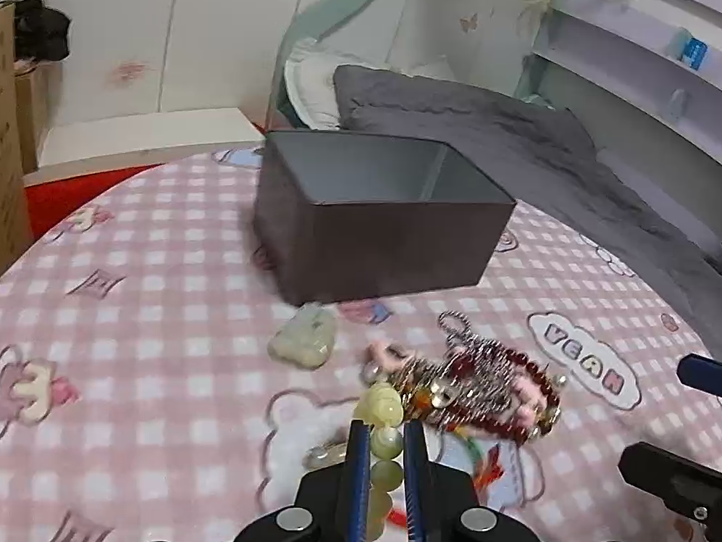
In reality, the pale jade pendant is 2.9 centimetres wide.
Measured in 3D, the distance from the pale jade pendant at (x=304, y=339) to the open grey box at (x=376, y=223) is 6.9 centimetres.
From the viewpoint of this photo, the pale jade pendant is 22.0 centimetres away.
